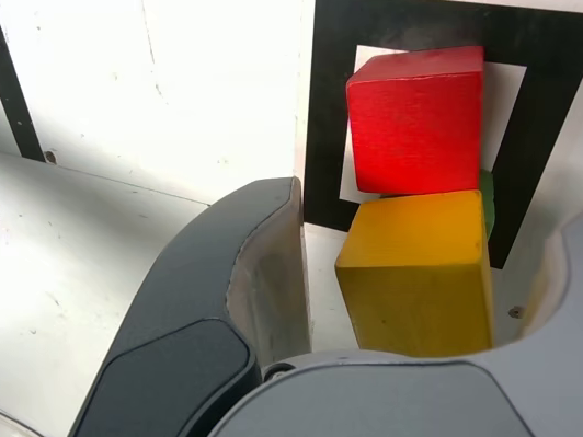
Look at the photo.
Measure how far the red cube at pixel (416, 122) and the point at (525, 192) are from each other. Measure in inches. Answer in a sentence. The Euclidean distance from the red cube at pixel (416, 122) to the point at (525, 192) measures 3 inches.
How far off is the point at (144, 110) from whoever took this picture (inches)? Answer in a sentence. The scene depth at the point at (144, 110) is 9 inches.
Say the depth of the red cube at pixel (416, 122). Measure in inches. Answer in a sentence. The scene depth at the red cube at pixel (416, 122) is 5 inches.
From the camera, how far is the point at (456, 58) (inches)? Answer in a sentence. From the viewpoint of this photo, the point at (456, 58) is 5 inches away.
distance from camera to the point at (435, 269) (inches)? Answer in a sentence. From the lens, the point at (435, 269) is about 4 inches away.
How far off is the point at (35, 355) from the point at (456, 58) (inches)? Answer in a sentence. The actual distance between the point at (456, 58) and the point at (35, 355) is close to 18 inches.
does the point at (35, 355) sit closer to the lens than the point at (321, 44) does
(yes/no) No.
